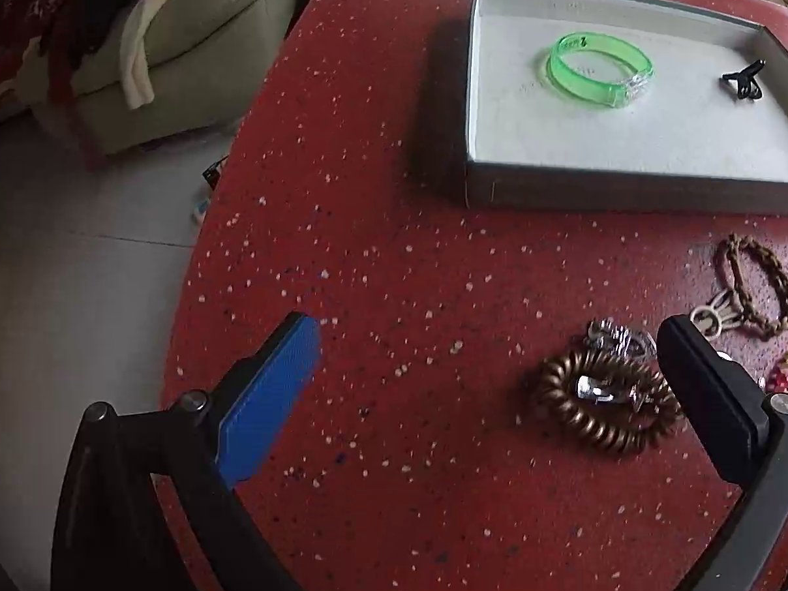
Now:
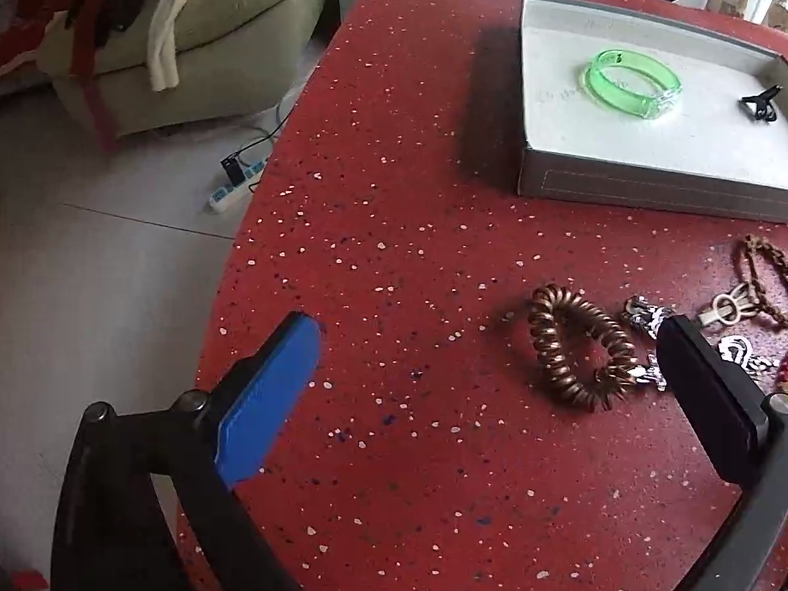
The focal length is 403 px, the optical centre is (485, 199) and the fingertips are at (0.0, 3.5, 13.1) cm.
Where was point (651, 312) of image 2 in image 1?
[617, 334]
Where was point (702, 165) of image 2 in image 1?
[677, 157]
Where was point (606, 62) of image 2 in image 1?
[570, 48]
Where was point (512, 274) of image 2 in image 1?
[461, 299]
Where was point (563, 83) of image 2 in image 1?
[520, 75]
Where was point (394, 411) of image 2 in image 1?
[344, 449]
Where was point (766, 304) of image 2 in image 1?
[751, 313]
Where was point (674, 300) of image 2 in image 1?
[646, 316]
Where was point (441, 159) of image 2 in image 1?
[387, 173]
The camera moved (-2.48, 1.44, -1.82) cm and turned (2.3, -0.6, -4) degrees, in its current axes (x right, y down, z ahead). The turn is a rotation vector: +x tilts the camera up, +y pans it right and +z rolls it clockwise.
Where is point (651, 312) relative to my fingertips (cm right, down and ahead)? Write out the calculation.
In image 1: (617, 334)
Lens distortion: significant, but it mostly cancels in the depth
With the camera's turn undone = (617, 334) rotated by (-2.3, 0.6, 4) degrees = (613, 362)
Parallax in y = 362 − 312 = 50 px
Pixels from centre = 362 − 199 = 163 px
Depth = (focal length × move down − pixels from centre × move ahead) ÷ parallax = (403 × 1.44 − 163 × (-1.82)) ÷ 50 = (580.32 − (-296.66)) ÷ 50 = 876.98 ÷ 50 = 17.5 cm
Right of the camera ≈ 7.9 cm
Down from the camera ≈ 5.3 cm
From the fingertips = (right, down, depth) − fingertips = (7.9, 5.3, 17.5) − (0.0, 3.5, 13.1) = (7.9, 1.8, 4.4) cm
Is that point where the fingertips would close? no
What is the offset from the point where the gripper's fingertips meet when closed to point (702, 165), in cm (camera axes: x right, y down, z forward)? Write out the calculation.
In image 1: (677, 157)
Lens distortion: too large to triangulate
Depth ≈ 24.4 cm
Right of the camera ≈ 14.6 cm
Down from the camera ≈ -2.3 cm
From the fingertips = (right, down, depth) − fingertips = (14.6, -2.3, 24.4) − (0.0, 3.5, 13.1) = (14.6, -5.8, 11.3) cm
Is that point where the fingertips would close? no
